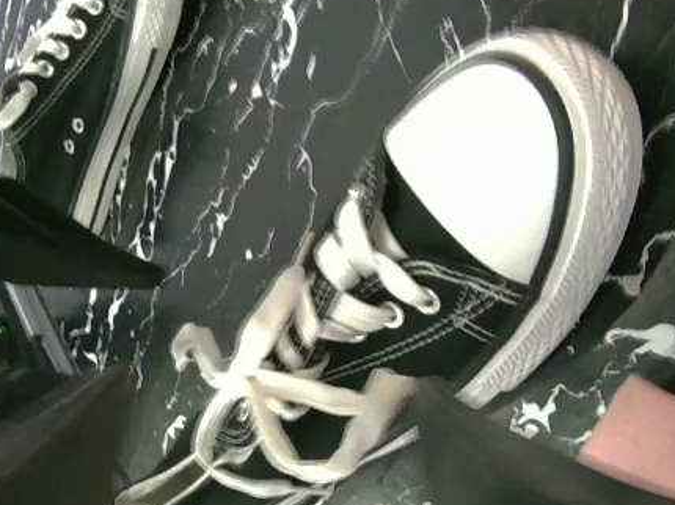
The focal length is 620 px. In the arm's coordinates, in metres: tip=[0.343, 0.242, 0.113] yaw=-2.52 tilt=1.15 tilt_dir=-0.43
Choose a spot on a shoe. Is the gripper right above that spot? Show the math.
Shoe: pixel (470, 243)
Where the gripper would land: (486, 370)
Error right in the picture ≈ 0.019 m (measured parallel to the ground, though from here the point appears left of the landing spot)
Error up in the picture ≈ 0.039 m
Picture right, in the arm's axes = (cos(yaw), sin(yaw)) = (cos(-2.52), sin(-2.52)) = (-0.813, -0.582)
Picture up, in the arm's axes = (-sin(yaw), cos(yaw)) = (0.582, -0.813)
Move = error right * picture right + error up * picture up = 0.019 * (-0.813, -0.582) + 0.039 * (0.582, -0.813) = (0.007, -0.043) m
New position = tip + move = (0.343, 0.242) + (0.007, -0.043) = (0.350, 0.199) m
Length of the move = sqrt(0.007^2 + (-0.043)^2) = 0.044 m
Lined up (within 0.02 m)? 0.044 >= 0.02, so no
